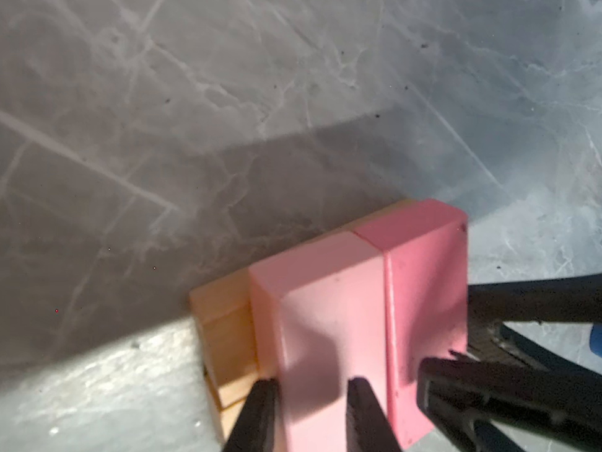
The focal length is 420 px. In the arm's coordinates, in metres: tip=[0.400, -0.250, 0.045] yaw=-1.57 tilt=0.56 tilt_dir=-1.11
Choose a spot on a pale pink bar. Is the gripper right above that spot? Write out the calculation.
Pale pink bar: at (316, 289)
Going straight down, the gripper lands at: (305, 403)
Error right in the picture ≈ 0.002 m
Error up in the picture ≈ 0.026 m
Picture right, in the arm's axes = (cos(yaw), sin(yaw)) = (cos(-1.57), sin(-1.57)) = (0.001, -1.000)
Picture up, in the arm's axes = (-sin(yaw), cos(yaw)) = (1.000, 0.001)
Move = error right × picture right + error up × picture up = 0.002 × (0.001, -1.000) + 0.026 × (1.000, 0.001) = (0.026, -0.002) m
New position = tip + move = (0.400, -0.250) + (0.026, -0.002) = (0.426, -0.252) m
Distance to move = √(0.026² + (-0.002)²) = 0.026 m
Lined up (within 0.02 m)? 0.026 ≥ 0.02, so no
